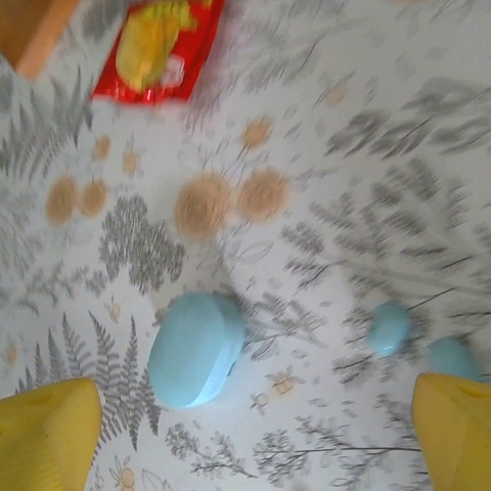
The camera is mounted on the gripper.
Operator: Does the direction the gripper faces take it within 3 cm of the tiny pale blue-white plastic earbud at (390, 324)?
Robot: nope
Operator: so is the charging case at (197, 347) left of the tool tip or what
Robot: yep
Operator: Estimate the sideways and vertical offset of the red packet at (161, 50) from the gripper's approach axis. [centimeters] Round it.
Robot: It's 6 cm left and 8 cm up.
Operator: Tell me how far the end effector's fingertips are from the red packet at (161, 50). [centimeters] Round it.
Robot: Around 25 cm to the red packet at (161, 50).
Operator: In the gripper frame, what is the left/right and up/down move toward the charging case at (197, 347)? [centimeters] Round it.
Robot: Go 3 cm left and 5 cm down.
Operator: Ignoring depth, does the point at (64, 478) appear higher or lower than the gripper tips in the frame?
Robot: The point at (64, 478) is lower in the frame.
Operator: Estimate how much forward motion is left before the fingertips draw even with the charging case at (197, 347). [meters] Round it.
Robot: Looks like 0.08 m.
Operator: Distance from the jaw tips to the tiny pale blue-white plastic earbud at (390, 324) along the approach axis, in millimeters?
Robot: It's 61 mm.
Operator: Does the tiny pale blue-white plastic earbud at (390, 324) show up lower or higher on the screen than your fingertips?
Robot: In the photo, the tiny pale blue-white plastic earbud at (390, 324) appears higher than the fingertips.
